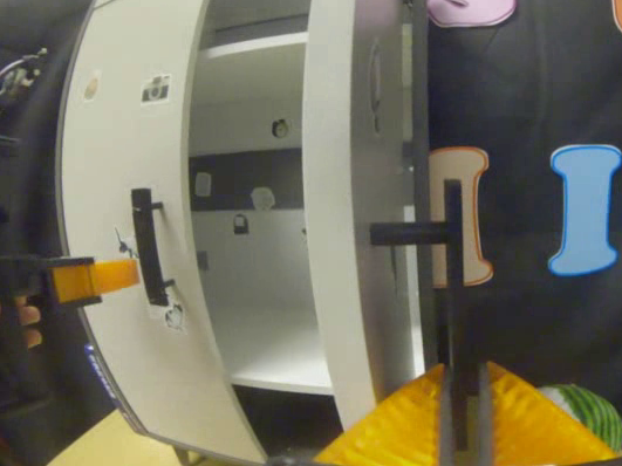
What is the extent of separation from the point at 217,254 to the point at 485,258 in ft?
1.568

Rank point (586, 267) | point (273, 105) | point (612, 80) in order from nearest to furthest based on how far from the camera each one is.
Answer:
point (612, 80) → point (586, 267) → point (273, 105)

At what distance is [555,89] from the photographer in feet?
1.305

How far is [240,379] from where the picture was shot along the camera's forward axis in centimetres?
44.6

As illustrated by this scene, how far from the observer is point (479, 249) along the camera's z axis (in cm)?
49.9

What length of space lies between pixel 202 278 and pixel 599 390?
0.798 metres

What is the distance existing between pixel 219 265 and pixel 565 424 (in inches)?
26.52

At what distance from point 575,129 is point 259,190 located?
20.56 inches

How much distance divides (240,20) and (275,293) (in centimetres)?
56.4

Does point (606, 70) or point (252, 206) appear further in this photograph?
point (252, 206)

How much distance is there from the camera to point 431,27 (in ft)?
1.483

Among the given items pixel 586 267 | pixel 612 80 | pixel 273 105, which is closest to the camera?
pixel 612 80

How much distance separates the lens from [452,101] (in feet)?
1.513

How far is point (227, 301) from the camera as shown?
71.3 cm

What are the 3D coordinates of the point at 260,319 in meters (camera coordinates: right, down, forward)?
(-0.096, 0.166, 0.641)

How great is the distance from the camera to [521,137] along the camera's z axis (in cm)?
43.4

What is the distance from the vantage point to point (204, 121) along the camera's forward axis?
0.671m

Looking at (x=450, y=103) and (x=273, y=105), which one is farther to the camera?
(x=273, y=105)

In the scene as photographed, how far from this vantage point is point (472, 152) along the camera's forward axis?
18.34 inches

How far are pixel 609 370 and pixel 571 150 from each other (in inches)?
18.34

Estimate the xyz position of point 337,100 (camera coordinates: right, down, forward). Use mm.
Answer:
(6, -45, 107)

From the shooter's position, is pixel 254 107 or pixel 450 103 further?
pixel 254 107

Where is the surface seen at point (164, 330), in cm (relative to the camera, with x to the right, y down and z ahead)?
(-14.7, 10.0, 32.7)
